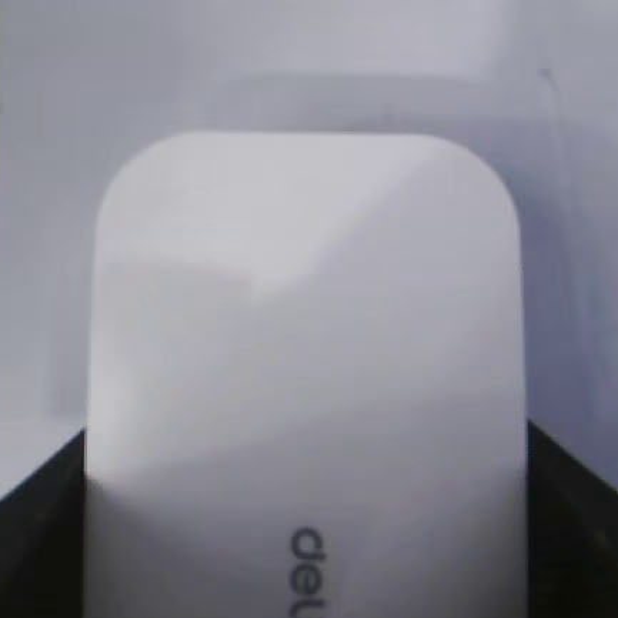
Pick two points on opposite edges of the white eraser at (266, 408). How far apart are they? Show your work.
Physical span ≈ 5.9 cm
Endpoints: (90, 408), (524, 408)
Apparent span = 524 − 90 = 434 px
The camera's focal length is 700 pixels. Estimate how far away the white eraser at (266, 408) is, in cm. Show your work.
Distance = focal length × physical span ÷ apparent span = 700 × 5.9 ÷ 434 = 9.5 cm
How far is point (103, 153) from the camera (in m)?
0.130
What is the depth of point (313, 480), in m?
0.095
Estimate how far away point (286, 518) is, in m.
0.094
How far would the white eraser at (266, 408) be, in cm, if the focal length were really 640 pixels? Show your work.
Distance = focal length × physical span ÷ apparent span = 640 × 5.9 ÷ 434 = 8.7 cm
